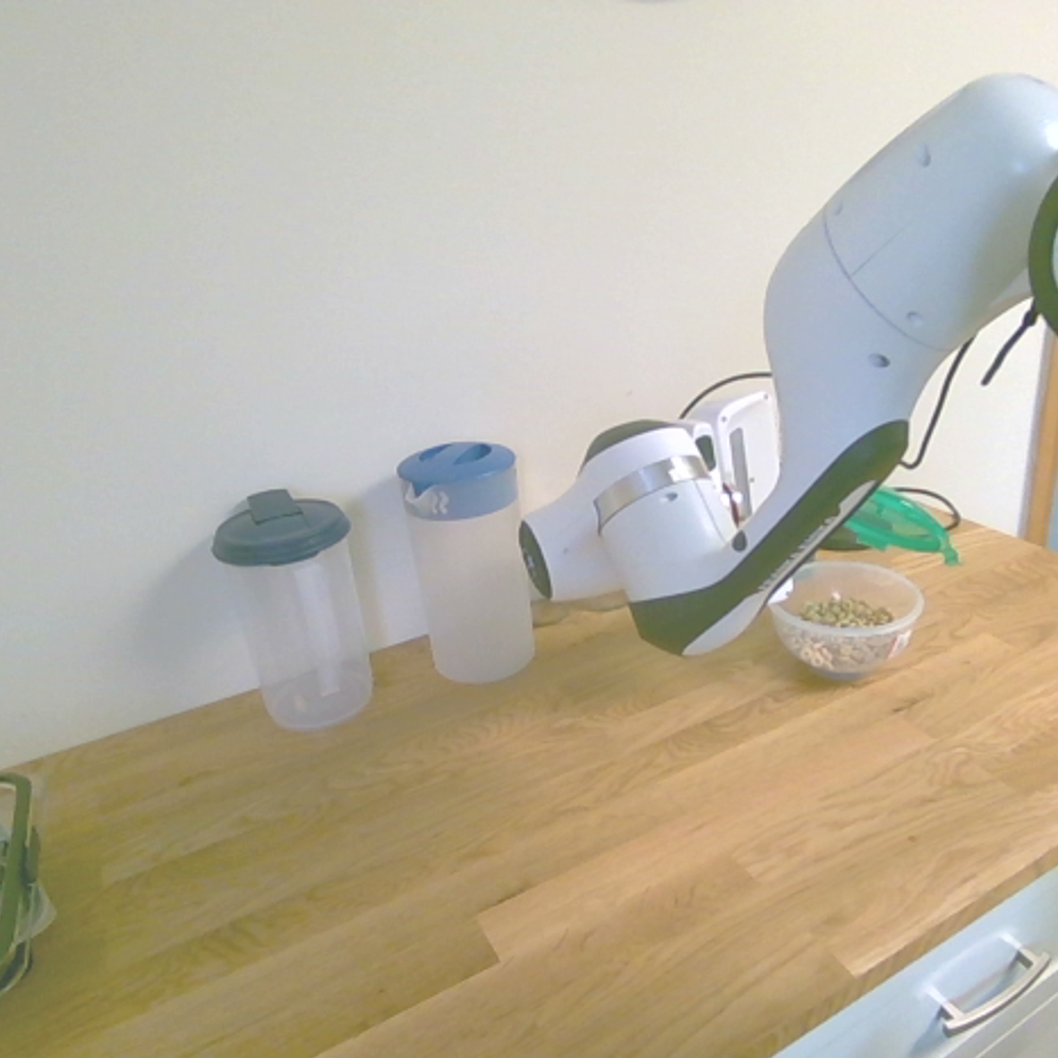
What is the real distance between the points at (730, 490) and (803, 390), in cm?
30.0
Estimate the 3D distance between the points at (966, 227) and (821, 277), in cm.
7.8
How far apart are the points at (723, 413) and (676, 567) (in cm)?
20.7
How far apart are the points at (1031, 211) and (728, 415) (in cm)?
38.5
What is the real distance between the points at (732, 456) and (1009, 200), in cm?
40.7
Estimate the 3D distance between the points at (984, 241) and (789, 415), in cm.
14.2
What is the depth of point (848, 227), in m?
0.464
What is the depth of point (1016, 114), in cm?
40.5
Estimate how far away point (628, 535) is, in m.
0.652
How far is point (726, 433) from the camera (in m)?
0.795
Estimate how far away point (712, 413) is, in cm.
78.5
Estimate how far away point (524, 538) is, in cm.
73.0
